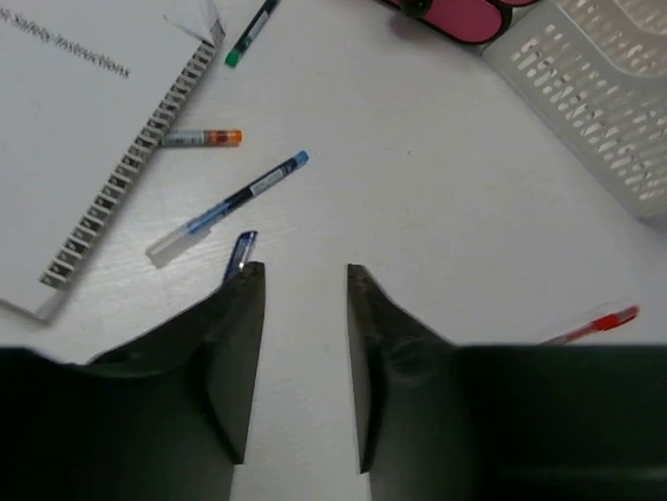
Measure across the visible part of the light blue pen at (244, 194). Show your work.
Actual size ≈ 14.3 cm
Edge pixels: (150, 260), (306, 152)
Apparent size = √((306 − 150)² + (260 − 152)²) = 190 px
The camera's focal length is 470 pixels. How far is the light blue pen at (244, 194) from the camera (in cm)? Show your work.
Depth = focal length × actual size ÷ apparent size = 470 × 14.3 ÷ 190 = 35.4 cm
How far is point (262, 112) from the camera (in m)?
0.369
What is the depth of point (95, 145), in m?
0.312
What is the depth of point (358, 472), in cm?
32.1
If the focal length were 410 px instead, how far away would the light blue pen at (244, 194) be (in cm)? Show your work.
Depth = focal length × actual size ÷ apparent size = 410 × 14.3 ÷ 190 = 30.9 cm
